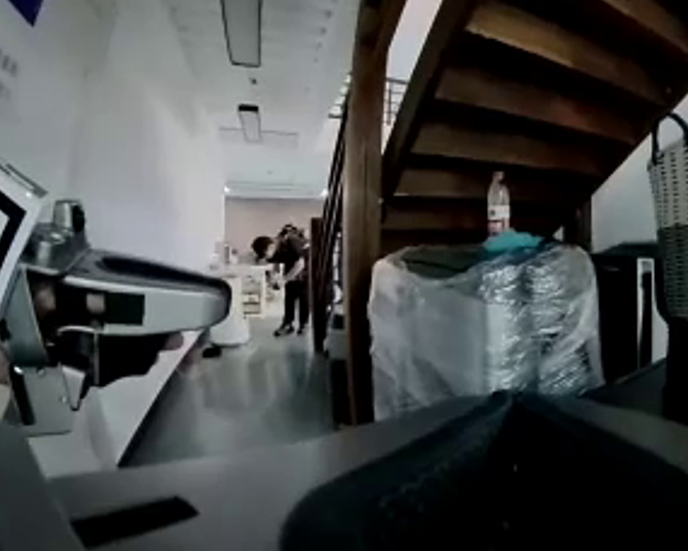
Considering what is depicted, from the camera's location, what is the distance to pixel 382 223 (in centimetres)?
182.9

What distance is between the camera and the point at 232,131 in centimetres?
512.1

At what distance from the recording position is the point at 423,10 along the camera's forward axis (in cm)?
131.8

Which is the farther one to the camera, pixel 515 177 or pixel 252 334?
pixel 252 334

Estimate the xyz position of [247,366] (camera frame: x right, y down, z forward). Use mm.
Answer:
(-909, 825, 3660)

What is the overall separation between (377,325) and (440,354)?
32.2cm

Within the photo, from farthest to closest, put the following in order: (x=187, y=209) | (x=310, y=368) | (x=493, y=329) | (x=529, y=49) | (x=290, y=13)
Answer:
(x=187, y=209), (x=310, y=368), (x=290, y=13), (x=529, y=49), (x=493, y=329)

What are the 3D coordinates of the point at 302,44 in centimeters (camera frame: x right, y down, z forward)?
(-45.4, -178.3, 276.4)

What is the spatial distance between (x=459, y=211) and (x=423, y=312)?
3.731ft

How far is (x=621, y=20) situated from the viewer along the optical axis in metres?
0.860

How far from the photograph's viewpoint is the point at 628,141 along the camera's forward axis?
140.9 cm

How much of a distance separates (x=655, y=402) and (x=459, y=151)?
1282mm

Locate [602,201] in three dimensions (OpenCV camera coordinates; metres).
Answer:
(1.489, -0.421, 1.761)

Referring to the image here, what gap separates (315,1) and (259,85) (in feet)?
5.412

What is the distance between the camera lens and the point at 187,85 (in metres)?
3.632

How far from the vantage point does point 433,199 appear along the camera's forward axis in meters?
1.771

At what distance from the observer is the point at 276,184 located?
5.954 metres

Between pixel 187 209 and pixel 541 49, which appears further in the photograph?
pixel 187 209

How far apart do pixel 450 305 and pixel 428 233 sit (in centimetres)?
114.0

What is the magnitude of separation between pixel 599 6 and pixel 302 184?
5.260 m

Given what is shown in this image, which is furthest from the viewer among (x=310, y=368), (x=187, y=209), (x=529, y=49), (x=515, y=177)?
(x=187, y=209)

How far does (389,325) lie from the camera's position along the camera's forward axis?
3.728 feet

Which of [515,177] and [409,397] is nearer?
[409,397]
